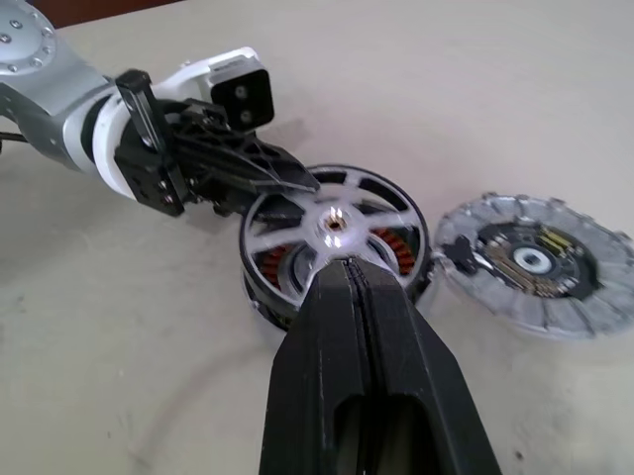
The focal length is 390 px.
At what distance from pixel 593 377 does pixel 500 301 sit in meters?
0.055

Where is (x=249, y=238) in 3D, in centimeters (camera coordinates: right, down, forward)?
(-2.8, 0.0, 17.4)

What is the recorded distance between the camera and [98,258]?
22.8cm

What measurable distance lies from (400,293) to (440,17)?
0.425 metres

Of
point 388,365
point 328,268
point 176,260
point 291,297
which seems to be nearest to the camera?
point 388,365

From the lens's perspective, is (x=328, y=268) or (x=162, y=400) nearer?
(x=328, y=268)

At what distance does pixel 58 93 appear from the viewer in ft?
0.650

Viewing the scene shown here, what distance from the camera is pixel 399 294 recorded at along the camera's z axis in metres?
0.075

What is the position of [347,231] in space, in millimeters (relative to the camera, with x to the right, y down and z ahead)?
(16, -3, 175)

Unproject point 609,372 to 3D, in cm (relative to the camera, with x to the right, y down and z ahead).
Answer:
(12.7, 5.7, 16.5)

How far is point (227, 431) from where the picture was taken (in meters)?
0.162

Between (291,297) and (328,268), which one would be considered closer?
(328,268)

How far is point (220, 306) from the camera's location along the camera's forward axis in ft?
0.653

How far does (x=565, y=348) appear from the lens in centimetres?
17.4

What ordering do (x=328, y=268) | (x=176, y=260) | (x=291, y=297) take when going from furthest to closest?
1. (x=176, y=260)
2. (x=291, y=297)
3. (x=328, y=268)

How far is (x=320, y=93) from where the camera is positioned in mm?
324

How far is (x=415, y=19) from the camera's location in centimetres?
40.7

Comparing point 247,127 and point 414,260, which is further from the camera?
point 247,127

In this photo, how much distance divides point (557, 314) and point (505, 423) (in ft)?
0.158

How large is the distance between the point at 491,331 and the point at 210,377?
131 millimetres

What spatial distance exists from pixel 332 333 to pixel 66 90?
20.8 cm

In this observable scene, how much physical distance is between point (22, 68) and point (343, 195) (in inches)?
6.75

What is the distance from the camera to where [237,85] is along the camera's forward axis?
227 mm
